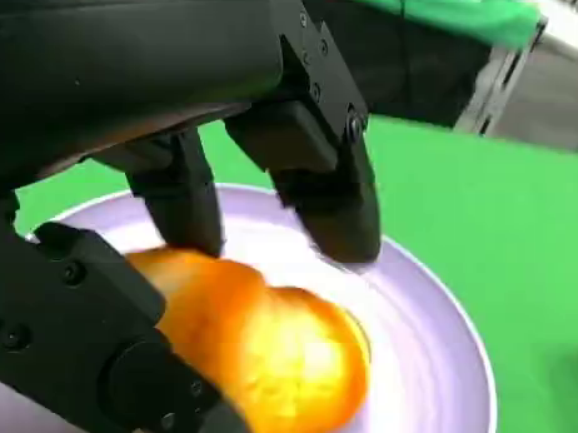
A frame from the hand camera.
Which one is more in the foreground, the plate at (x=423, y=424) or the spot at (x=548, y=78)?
the plate at (x=423, y=424)
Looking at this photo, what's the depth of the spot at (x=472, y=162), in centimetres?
44.5cm
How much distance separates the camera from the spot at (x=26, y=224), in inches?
9.8in
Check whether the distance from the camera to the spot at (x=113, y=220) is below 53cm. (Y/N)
Y
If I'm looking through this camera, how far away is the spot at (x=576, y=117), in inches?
139.2in
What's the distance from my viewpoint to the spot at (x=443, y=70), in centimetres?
92.9cm
